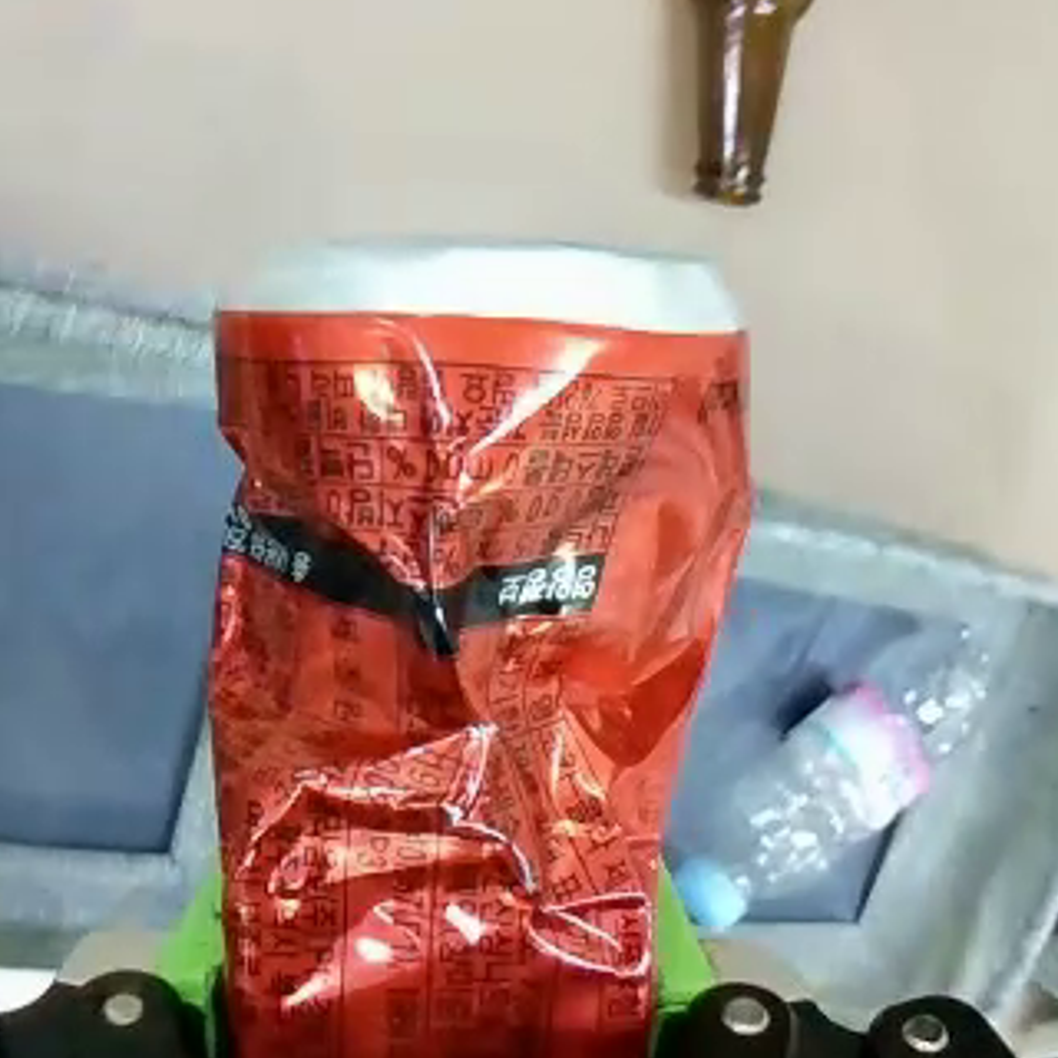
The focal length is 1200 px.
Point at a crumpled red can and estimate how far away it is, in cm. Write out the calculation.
Position in the image: (474, 758)
Edges: (215, 760), (674, 769)
Size in pixels = sqrt((674 - 215)**2 + (769 - 760)**2) = 459 px
Actual size ~ 4.2 cm
Depth = focal length * actual size / size in pixels = 1200 * 4.2 / 459 = 11.0 cm
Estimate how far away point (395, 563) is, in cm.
9.8
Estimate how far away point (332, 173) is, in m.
0.391
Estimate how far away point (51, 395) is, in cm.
37.2
